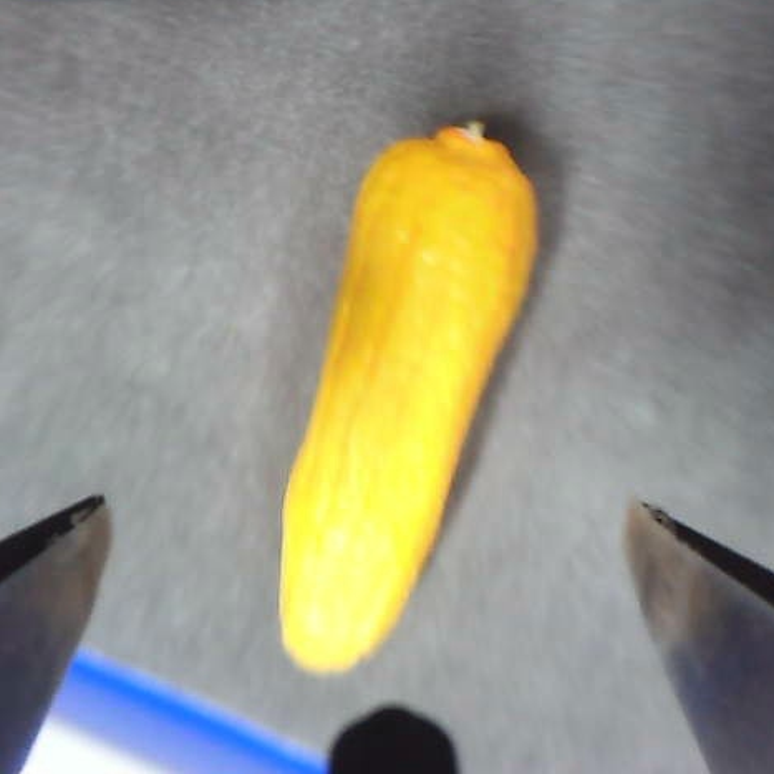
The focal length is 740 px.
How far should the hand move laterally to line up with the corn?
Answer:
0.5 cm right
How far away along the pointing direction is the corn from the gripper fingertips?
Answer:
3.8 cm
